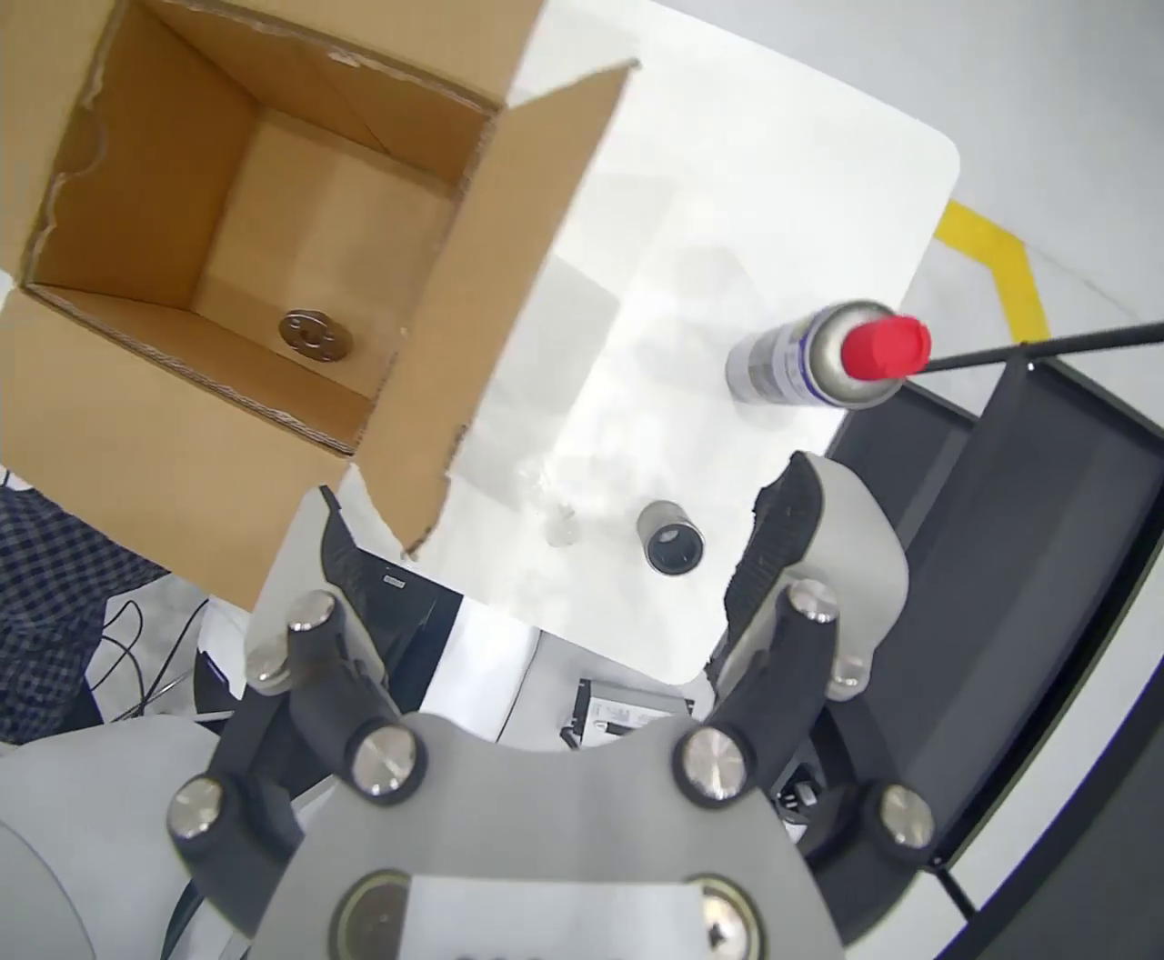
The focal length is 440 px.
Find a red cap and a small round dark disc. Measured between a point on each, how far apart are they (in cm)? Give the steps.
Red cap: at (888, 348), depth ≈ 21.5 cm
Small round dark disc: at (314, 335), depth ≈ 39.8 cm
Gap across the image ≈ 40.7 cm
Depth gap = 39.8 - 21.5 = 18.3 cm
Distance = √(gap across the image² + depth gap²) = √(40.7² + 18.3²) = 44.6 cm
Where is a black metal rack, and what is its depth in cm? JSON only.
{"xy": [1028, 511], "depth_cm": 59.9}
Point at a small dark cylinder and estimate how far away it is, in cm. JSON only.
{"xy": [671, 540], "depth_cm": 37.2}
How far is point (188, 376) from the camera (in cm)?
28.8
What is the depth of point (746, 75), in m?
0.369
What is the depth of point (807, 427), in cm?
41.2
